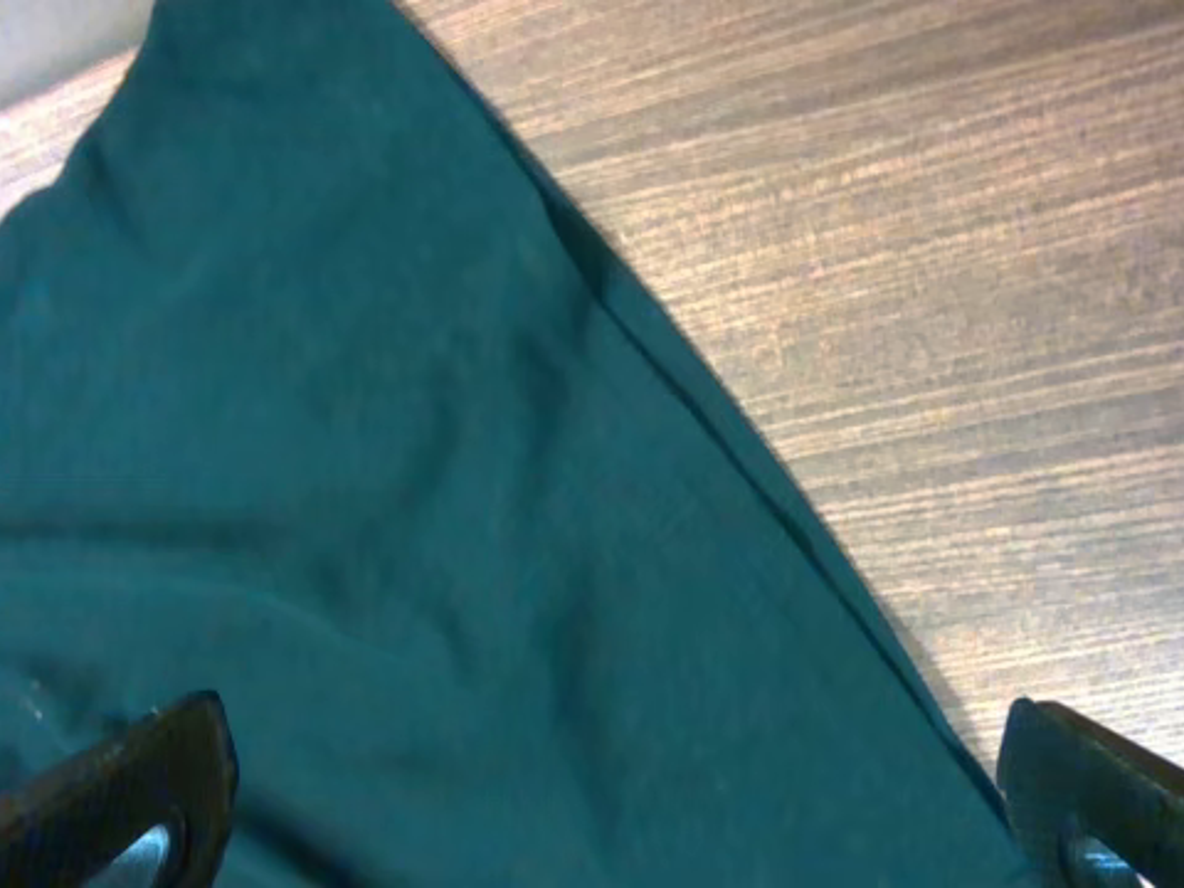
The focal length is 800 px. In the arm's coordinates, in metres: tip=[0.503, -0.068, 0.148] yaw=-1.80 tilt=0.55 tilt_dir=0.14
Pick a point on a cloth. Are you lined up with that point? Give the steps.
Cloth: pixel (309, 455)
Where the gripper would land: (748, 594)
Gap right in the picture ≈ -0.160 m
Gap up in the picture ≈ 0.046 m
Picture right, in the arm's axes = (cos(yaw), sin(yaw)) = (cos(-1.80), sin(-1.80)) = (-0.227, -0.974)
Picture up, in the arm's axes = (-sin(yaw), cos(yaw)) = (0.974, -0.227)
Move = gap right × picture right + gap up × picture up = -0.160 × (-0.227, -0.974) + 0.046 × (0.974, -0.227) = (0.081, 0.145) m
Goal = tip + move = (0.503, -0.068) + (0.081, 0.145) = (0.584, 0.077) m
Length of the move = √(0.081² + 0.145²) = 0.166 m
Lined up (within 0.02 m)? 0.166 ≥ 0.02, so no
